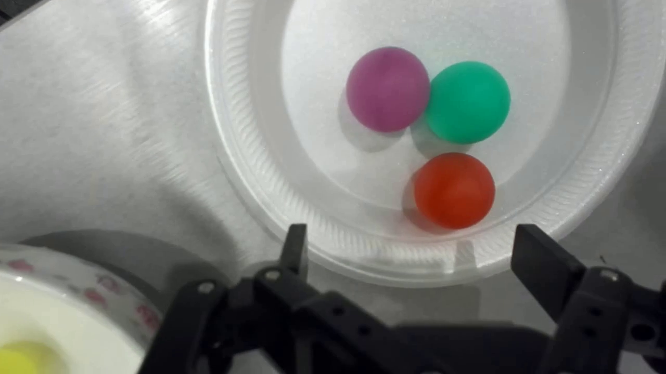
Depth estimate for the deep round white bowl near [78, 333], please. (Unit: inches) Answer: 8.1
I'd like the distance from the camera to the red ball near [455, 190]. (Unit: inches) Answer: 7.2
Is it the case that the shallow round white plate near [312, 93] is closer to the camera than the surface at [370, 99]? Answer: no
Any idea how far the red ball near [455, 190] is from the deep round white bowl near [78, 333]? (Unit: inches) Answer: 8.3
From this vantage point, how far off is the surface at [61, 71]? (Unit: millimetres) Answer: 187
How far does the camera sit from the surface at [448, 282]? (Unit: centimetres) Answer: 21.0
